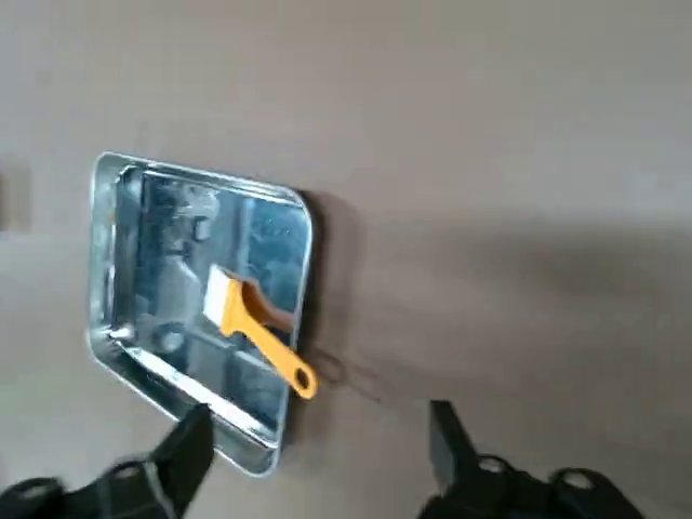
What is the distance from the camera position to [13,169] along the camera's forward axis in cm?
54.5

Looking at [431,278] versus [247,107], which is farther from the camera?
[247,107]

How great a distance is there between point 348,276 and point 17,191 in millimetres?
523

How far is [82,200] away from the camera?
45.0 cm

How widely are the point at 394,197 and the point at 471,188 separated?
0.150 feet

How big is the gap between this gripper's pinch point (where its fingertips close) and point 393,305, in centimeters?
10.5

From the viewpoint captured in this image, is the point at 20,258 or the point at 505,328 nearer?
the point at 505,328

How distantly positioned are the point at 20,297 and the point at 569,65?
677 millimetres

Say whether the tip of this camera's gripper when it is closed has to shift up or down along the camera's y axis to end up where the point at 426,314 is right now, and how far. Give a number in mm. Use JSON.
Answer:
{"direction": "up", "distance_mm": 24}

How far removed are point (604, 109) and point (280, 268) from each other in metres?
0.210

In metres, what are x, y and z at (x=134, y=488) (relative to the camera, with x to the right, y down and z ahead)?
(-0.047, 0.050, 0.092)

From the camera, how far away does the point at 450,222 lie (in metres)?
0.227

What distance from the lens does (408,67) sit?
0.769 ft

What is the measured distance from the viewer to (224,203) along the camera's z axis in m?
0.325

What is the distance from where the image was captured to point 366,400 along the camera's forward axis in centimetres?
26.7

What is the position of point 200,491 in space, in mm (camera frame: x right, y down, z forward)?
(-131, 206, 371)

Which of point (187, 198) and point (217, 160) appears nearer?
point (217, 160)

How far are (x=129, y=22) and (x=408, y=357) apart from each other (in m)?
0.385

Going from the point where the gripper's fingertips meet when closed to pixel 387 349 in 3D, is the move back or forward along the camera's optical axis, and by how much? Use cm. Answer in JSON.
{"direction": "forward", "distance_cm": 9.9}

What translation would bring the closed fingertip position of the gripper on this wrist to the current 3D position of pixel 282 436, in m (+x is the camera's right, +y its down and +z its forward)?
(-0.036, 0.067, 0.133)

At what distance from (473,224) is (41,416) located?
0.618 metres

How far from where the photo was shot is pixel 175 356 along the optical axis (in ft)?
1.238

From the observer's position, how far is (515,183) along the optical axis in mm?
207

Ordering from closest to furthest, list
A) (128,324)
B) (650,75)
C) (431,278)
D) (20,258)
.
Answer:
(650,75) < (431,278) < (128,324) < (20,258)

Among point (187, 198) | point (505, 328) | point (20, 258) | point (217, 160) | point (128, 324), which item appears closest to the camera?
point (505, 328)

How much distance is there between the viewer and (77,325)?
0.479 meters

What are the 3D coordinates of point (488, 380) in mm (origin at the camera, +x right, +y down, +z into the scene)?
(75, 63, 222)
